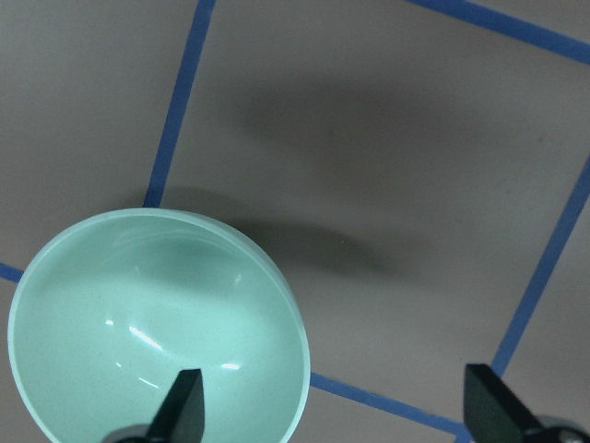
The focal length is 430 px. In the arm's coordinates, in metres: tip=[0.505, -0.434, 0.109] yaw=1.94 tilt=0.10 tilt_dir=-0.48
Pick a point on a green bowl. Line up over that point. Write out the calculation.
Green bowl: pixel (158, 323)
Going straight down, the gripper lands at: (331, 287)
Error right in the picture: about -0.105 m
Error up in the picture: about -0.020 m
Picture right, in the arm's axes = (cos(yaw), sin(yaw)) = (cos(1.94), sin(1.94)) = (-0.361, 0.933)
Picture up, in the arm's axes = (-sin(yaw), cos(yaw)) = (-0.933, -0.361)
Move = error right * picture right + error up * picture up = -0.105 * (-0.361, 0.933) + (-0.020) * (-0.933, -0.361) = (0.057, -0.091) m
Target = tip + move = (0.505, -0.434) + (0.057, -0.091) = (0.562, -0.525) m
Length of the move = sqrt(0.057^2 + (-0.091)^2) = 0.107 m
Lined up before moving (within 0.02 m)? 0.107 >= 0.02, so no
